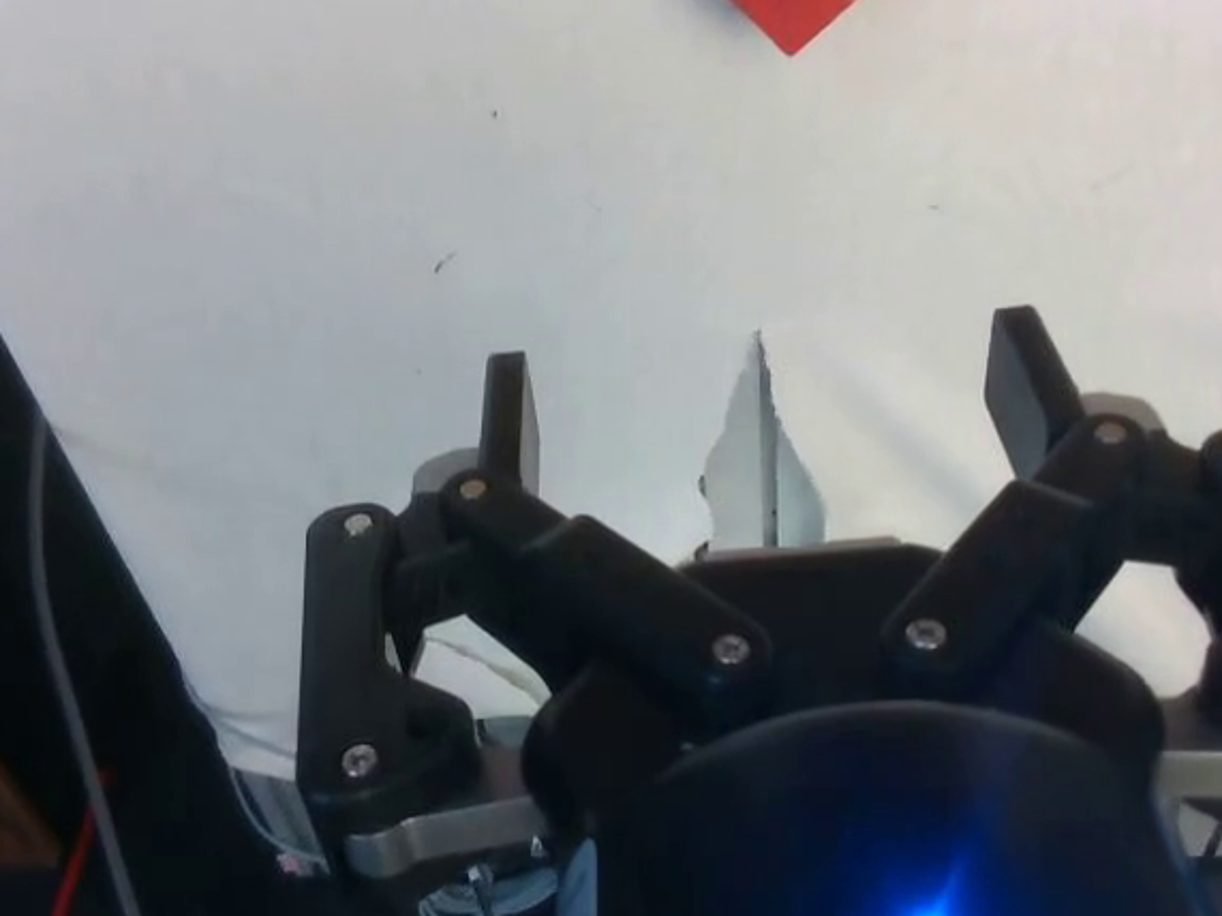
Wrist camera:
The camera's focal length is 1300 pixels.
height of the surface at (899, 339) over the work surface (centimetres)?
0.0cm
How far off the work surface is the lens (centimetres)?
51.2cm
